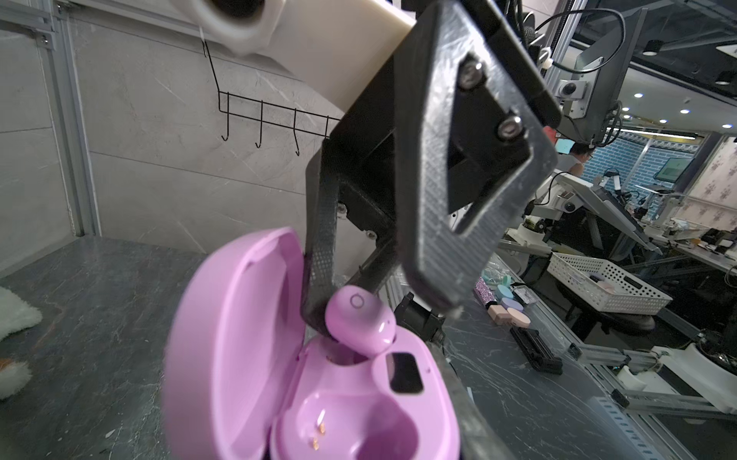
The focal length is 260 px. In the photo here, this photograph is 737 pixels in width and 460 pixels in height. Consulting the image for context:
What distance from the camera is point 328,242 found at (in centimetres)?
9.4

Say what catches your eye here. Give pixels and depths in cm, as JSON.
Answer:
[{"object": "charging case", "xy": [346, 398], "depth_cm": 6.0}]

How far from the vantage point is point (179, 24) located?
0.510 meters

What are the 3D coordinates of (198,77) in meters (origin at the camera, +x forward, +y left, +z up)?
(0.568, 0.375, 0.289)

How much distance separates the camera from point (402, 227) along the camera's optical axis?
2.23 inches

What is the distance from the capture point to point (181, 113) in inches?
23.34

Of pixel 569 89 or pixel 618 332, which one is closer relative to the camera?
pixel 569 89

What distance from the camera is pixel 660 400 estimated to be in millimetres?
555

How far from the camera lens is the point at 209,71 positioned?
56.5 centimetres

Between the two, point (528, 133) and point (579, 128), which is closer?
point (528, 133)

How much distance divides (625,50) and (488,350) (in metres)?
0.611

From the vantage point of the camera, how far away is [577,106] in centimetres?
61.3

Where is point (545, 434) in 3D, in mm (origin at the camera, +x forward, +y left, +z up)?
(452, -310, -356)

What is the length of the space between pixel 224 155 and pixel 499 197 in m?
0.697

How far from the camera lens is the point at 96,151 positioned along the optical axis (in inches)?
23.99

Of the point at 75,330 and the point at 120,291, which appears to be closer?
the point at 75,330

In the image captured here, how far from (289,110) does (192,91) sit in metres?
0.213
